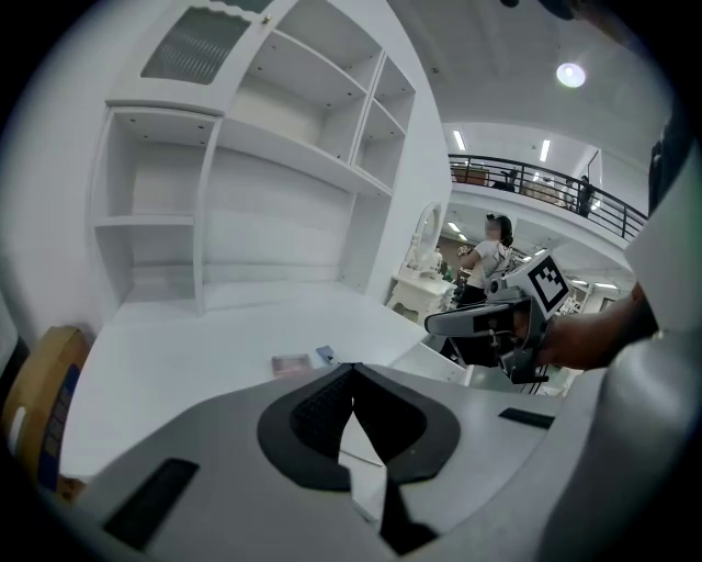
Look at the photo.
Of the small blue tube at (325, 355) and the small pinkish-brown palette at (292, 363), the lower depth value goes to the small pinkish-brown palette.
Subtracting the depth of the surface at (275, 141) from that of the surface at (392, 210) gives 385 millimetres.
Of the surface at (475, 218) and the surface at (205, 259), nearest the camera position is the surface at (205, 259).
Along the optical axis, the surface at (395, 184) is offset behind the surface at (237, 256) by 119 millimetres.
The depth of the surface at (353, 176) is 567 millimetres.
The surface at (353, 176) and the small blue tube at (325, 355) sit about 613 millimetres from each other.
